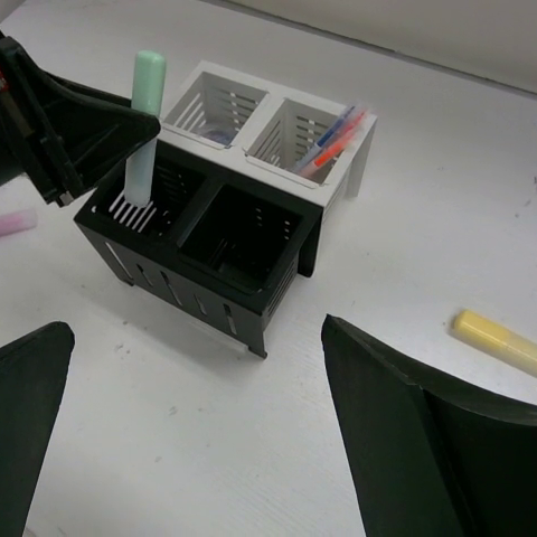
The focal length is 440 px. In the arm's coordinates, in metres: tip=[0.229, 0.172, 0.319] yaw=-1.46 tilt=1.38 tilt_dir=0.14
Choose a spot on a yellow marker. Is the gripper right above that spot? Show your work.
Yellow marker: at (489, 336)
Spot straight below the gripper: (251, 446)
Offset right in the picture: about 0.225 m
Offset up in the picture: about 0.087 m
Picture right, in the arm's axes = (cos(yaw), sin(yaw)) = (cos(-1.46), sin(-1.46)) = (0.111, -0.994)
Picture up, in the arm's axes = (-sin(yaw), cos(yaw)) = (0.994, 0.111)
Move = offset right * picture right + offset up * picture up = 0.225 * (0.111, -0.994) + 0.087 * (0.994, 0.111) = (0.111, -0.214) m
Goal = tip + move = (0.229, 0.172) + (0.111, -0.214) = (0.340, -0.042) m
Distance to move = sqrt(0.111^2 + (-0.214)^2) = 0.241 m
Lined up (within 0.02 m)? 0.241 >= 0.02, so no
